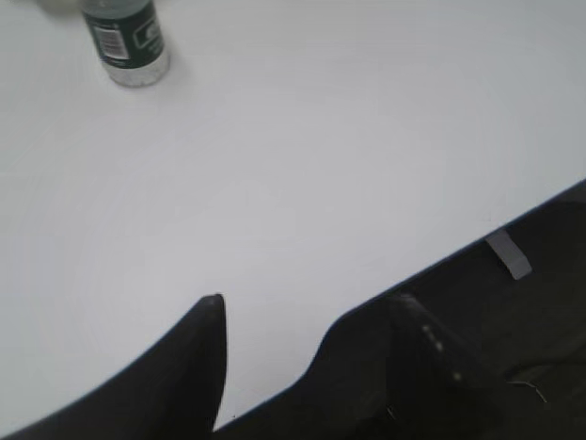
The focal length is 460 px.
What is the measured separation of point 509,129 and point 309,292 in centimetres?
24.3

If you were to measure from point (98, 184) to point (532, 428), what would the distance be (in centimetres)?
35.9

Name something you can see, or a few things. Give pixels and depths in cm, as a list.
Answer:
- desk (305, 147): 39.6 cm

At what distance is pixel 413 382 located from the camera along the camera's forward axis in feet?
0.321

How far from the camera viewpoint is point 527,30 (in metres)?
0.484

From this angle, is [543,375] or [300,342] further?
[543,375]

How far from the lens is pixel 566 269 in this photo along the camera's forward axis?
42.90 inches

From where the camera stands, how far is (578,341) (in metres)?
1.011

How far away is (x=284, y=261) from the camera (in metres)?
0.347

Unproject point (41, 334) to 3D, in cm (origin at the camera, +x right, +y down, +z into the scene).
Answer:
(-16.6, 7.6, 31.2)

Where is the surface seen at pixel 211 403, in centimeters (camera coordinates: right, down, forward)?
(-1.8, 4.1, 10.5)

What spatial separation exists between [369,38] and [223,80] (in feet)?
0.515

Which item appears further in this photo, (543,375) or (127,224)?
(543,375)

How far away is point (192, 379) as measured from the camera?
8.9 cm

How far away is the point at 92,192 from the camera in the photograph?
36.3 cm

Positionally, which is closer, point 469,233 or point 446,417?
point 446,417

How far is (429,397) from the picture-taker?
0.289 feet

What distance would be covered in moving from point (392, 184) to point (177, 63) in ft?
0.752
